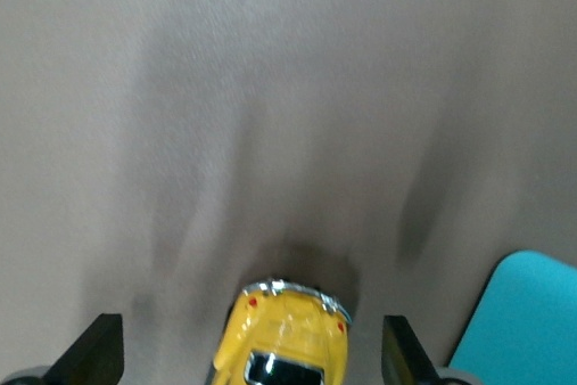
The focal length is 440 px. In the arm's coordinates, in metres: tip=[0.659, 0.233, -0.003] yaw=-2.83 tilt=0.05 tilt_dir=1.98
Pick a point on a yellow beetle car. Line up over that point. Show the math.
Yellow beetle car: pixel (280, 360)
Going straight down, the gripper lands at: (254, 326)
Error right in the image ≈ 0.010 m
Error up in the image ≈ 0.001 m
Image right, in the arm's axes = (cos(yaw), sin(yaw)) = (cos(-2.83), sin(-2.83)) = (-0.952, -0.307)
Image up, in the arm's axes = (-sin(yaw), cos(yaw)) = (0.307, -0.952)
Move = error right × image right + error up × image up = 0.010 × (-0.952, -0.307) + 0.001 × (0.307, -0.952) = (-0.009, -0.004) m
Target = tip + move = (0.659, 0.233) + (-0.009, -0.004) = (0.650, 0.229) m
Length of the move = √((-0.009)² + (-0.004)²) = 0.010 m
Lined up before the move (within 0.02 m)? 0.010 < 0.02, so yes
